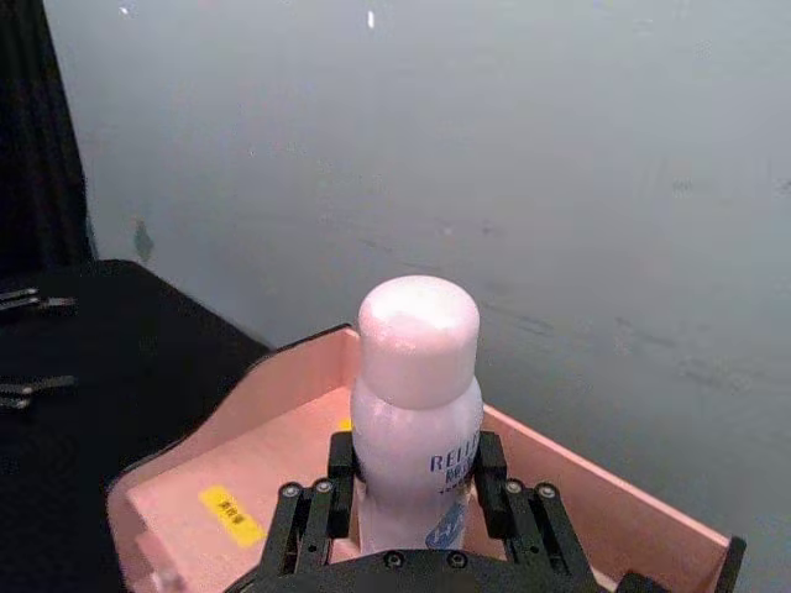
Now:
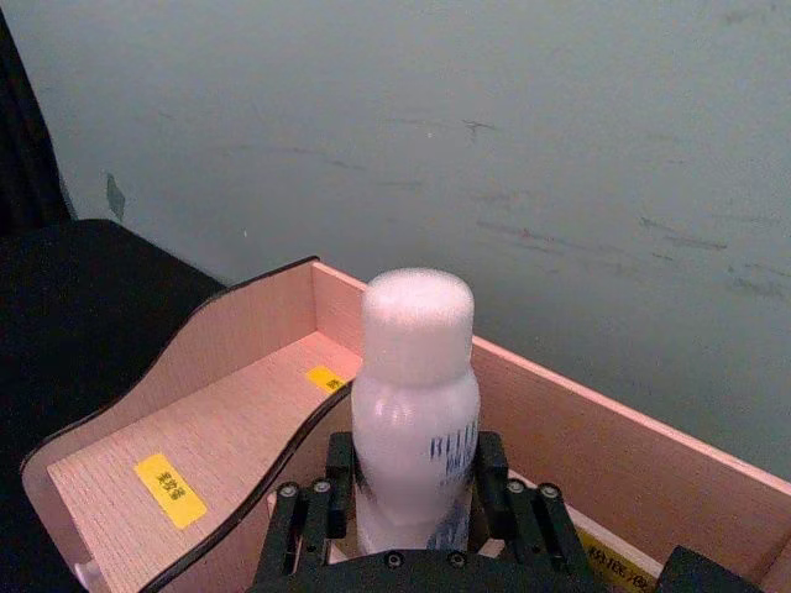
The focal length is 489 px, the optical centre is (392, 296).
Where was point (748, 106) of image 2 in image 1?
[692, 246]
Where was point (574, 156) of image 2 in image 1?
[564, 263]
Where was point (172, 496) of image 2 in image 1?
[234, 521]
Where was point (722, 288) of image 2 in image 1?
[675, 376]
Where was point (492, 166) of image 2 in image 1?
[499, 262]
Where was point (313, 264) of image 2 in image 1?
[345, 331]
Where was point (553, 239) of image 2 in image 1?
[545, 324]
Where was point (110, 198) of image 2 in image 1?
[137, 242]
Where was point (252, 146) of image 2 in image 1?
[288, 217]
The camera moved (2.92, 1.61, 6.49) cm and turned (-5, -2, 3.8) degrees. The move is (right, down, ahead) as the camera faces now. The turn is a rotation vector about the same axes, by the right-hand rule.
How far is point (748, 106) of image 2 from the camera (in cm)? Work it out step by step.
Match in image 1: (692, 246)
Lens distortion: small
With the camera's turn undone = (692, 246) rotated by (5, 2, -3.8) degrees = (715, 180)
Disparity in y = 180 - 106 = 74 px
Pixels from centre = 180 - 296 = -116 px
Depth = (focal length * move down - pixels from centre * move ahead) / disparity = (489 * 1.61 - (-116) * 6.49) / 74 = (787.29 - (-752.84)) / 74 = 1540.13 / 74 = 20.8 cm
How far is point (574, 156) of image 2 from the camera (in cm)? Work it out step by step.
Match in image 1: (564, 263)
Lens distortion: small
With the camera's turn undone = (564, 263) rotated by (5, 2, -3.8) degrees = (581, 207)
Disparity in y = 207 - 156 = 51 px
Pixels from centre = 207 - 296 = -89 px
Depth = (focal length * move down - pixels from centre * move ahead) / disparity = (489 * 1.61 - (-89) * 6.49) / 51 = (787.29 - (-577.61)) / 51 = 1364.9 / 51 = 26.8 cm
